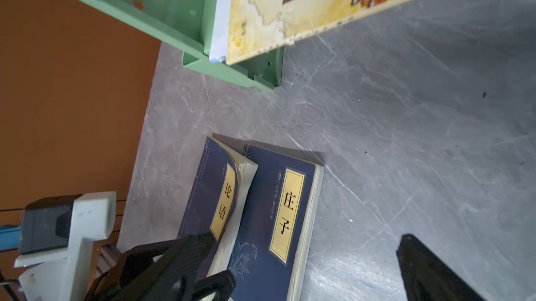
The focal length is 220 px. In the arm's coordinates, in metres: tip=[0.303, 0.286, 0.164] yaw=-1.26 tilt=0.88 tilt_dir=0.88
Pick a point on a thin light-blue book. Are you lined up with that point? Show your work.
Thin light-blue book: pixel (220, 9)
Spot straight below the gripper: (383, 210)
Offset right in the image ≈ -0.094 m
Offset up in the image ≈ 0.162 m
Image right, in the arm's axes = (cos(yaw), sin(yaw)) = (cos(-1.26), sin(-1.26)) = (0.306, -0.952)
Image up, in the arm's axes = (-sin(yaw), cos(yaw)) = (0.952, 0.306)
Move = offset right * image right + offset up * image up = -0.094 * (0.306, -0.952) + 0.162 * (0.952, 0.306) = (0.125, 0.139) m
Target = tip + move = (0.303, 0.286) + (0.125, 0.139) = (0.428, 0.425) m
Length of the move = sqrt(0.125^2 + 0.139^2) = 0.187 m
Lined up (within 0.02 m)? 0.187 >= 0.02, so no
